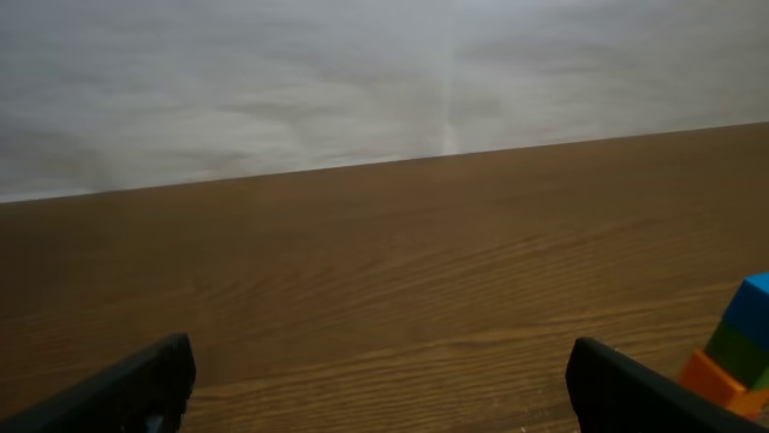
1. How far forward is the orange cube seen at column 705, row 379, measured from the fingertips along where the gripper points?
10.3 centimeters
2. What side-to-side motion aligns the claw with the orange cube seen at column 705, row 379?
18.9 centimeters to the right
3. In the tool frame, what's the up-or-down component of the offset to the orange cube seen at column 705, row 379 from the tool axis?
11.3 centimeters down
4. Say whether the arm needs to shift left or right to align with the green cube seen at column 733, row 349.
right
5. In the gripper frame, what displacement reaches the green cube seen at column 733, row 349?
19.1 centimeters to the right, 8.6 centimeters down and 10.0 centimeters forward
